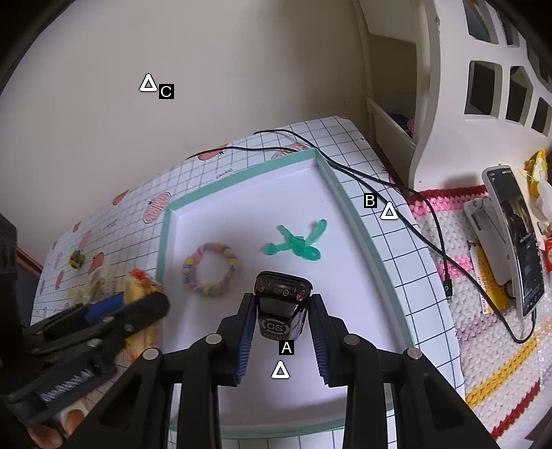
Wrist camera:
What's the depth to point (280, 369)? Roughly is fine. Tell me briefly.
Roughly 16 cm.
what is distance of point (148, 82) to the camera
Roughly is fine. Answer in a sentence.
It's about 29 cm away.
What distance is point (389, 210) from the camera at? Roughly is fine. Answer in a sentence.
The depth is 22 cm.
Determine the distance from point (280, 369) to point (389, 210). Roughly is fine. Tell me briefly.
20 cm or so.
